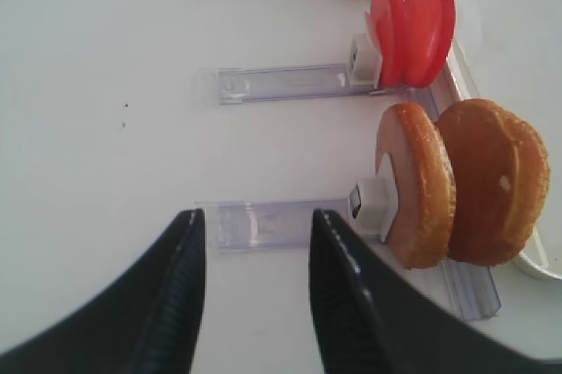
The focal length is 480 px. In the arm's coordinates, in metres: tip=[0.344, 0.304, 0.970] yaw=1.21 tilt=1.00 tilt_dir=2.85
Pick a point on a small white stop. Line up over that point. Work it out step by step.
Small white stop: pixel (374, 205)
Going straight down, the gripper lands at: (287, 364)
Error right in the image ≈ 0.058 m
Error up in the image ≈ 0.079 m
Image right, in the arm's axes = (cos(yaw), sin(yaw)) = (cos(1.21), sin(1.21)) = (0.353, 0.936)
Image up, in the arm's axes = (-sin(yaw), cos(yaw)) = (-0.936, 0.353)
Move = error right × image right + error up × image up = 0.058 × (0.353, 0.936) + 0.079 × (-0.936, 0.353) = (-0.053, 0.082) m
New position = tip + move = (0.344, 0.304) + (-0.053, 0.082) = (0.291, 0.386) m
Length of the move = √((-0.053)² + 0.082²) = 0.098 m
Lined up already (within 0.02 m)? 0.098 ≥ 0.02, so no
